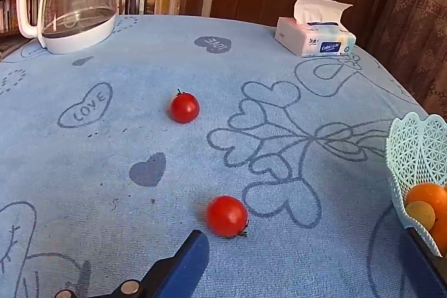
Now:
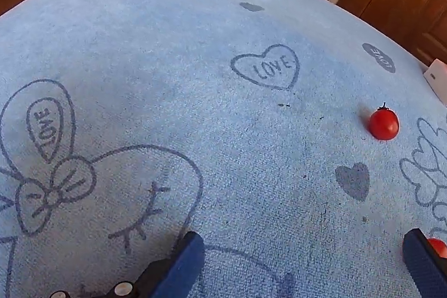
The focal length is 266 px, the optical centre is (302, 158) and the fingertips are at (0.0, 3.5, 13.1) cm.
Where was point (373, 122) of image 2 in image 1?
[173, 111]
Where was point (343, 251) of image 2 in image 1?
[129, 234]
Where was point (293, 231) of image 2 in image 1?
[89, 229]
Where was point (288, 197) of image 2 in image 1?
[87, 205]
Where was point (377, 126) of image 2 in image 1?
[177, 112]
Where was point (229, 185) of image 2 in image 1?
[51, 210]
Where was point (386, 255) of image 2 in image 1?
[177, 227]
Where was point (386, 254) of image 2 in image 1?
[176, 226]
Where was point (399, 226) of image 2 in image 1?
[197, 196]
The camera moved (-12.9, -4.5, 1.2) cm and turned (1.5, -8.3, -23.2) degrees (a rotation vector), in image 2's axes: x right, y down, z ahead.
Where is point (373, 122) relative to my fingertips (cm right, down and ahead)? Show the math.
In image 1: (173, 111)
Lens distortion: too large to triangulate
Depth ≈ 23.6 cm
Right of the camera ≈ 6.5 cm
Down from the camera ≈ -3.3 cm
From the fingertips = (right, down, depth) - fingertips = (6.5, -3.3, 23.6) - (0.0, 3.5, 13.1) = (6.5, -6.8, 10.5) cm
Between the fingers? no
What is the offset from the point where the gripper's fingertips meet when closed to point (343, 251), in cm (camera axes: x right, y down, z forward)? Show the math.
In image 1: (129, 234)
Lens distortion: too large to triangulate
Depth ≈ 14.9 cm
Right of the camera ≈ 2.4 cm
Down from the camera ≈ 5.5 cm
From the fingertips = (right, down, depth) - fingertips = (2.4, 5.5, 14.9) - (0.0, 3.5, 13.1) = (2.4, 2.0, 1.8) cm
Between the fingers? no
